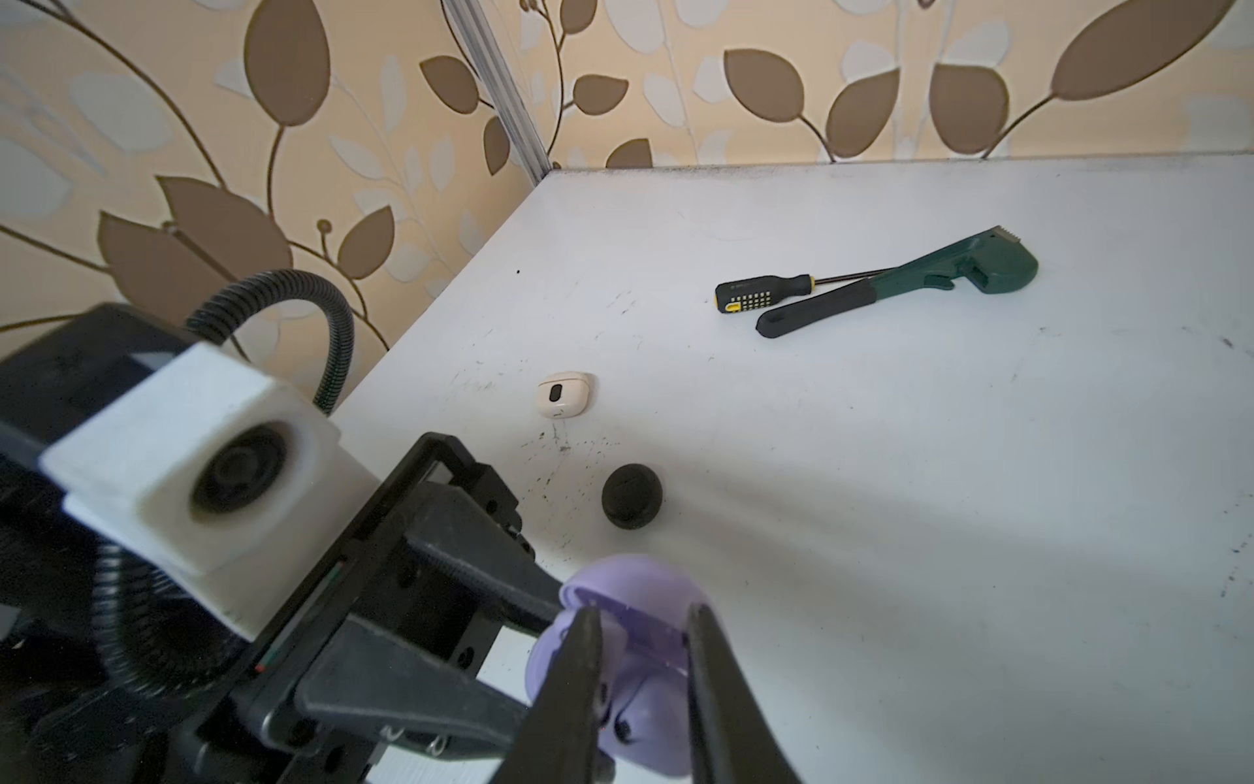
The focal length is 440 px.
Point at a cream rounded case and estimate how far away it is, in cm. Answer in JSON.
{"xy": [564, 396], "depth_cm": 42.0}
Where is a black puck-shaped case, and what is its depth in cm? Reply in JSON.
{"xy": [633, 495], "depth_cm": 34.3}
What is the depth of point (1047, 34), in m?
0.406
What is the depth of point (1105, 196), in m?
0.399
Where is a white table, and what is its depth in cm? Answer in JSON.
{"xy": [951, 542], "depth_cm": 27.7}
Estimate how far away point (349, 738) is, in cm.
13.5
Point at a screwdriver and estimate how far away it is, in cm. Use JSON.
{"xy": [763, 294], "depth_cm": 42.3}
